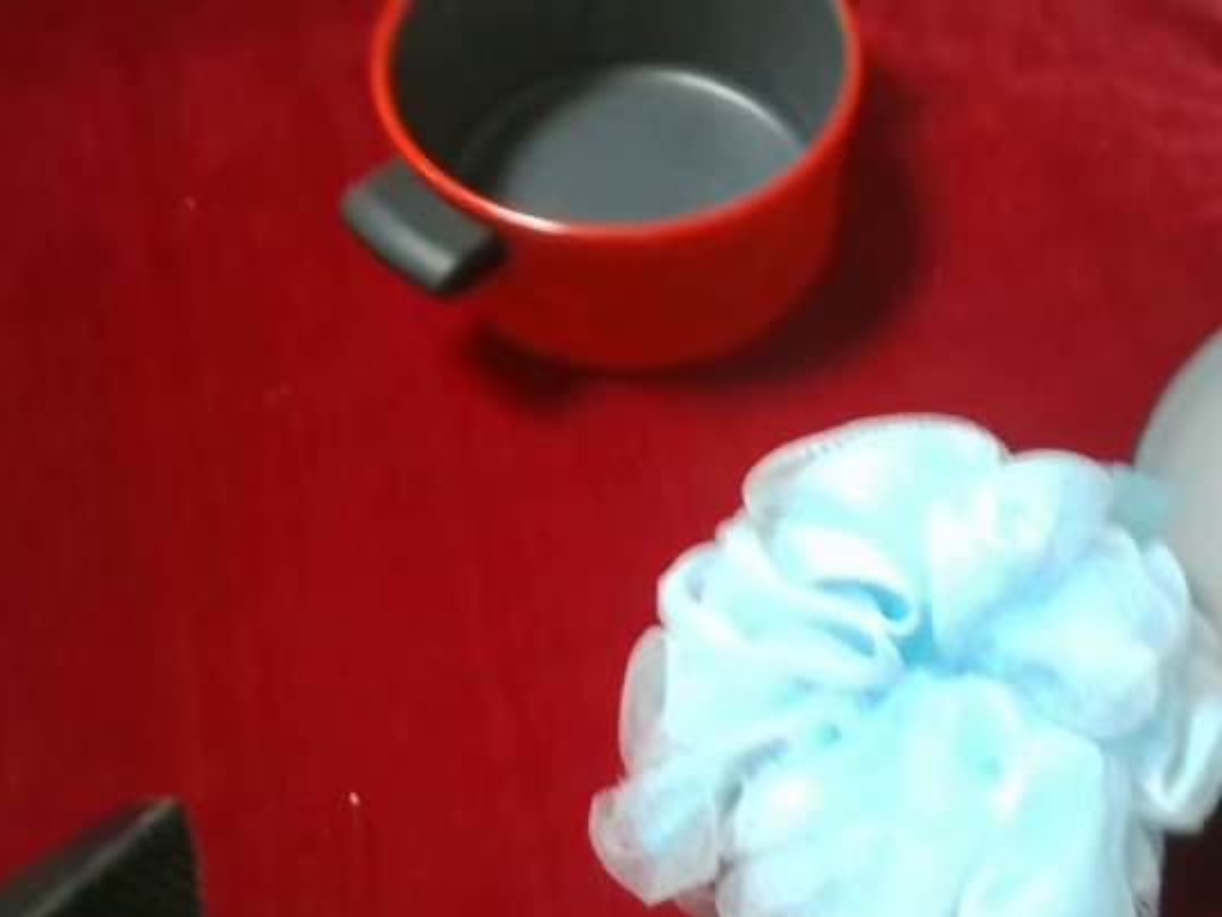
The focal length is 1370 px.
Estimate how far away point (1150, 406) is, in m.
0.44
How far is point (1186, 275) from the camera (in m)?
0.47
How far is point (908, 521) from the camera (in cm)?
29.9
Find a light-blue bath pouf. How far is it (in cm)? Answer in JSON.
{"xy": [919, 721], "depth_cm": 28.8}
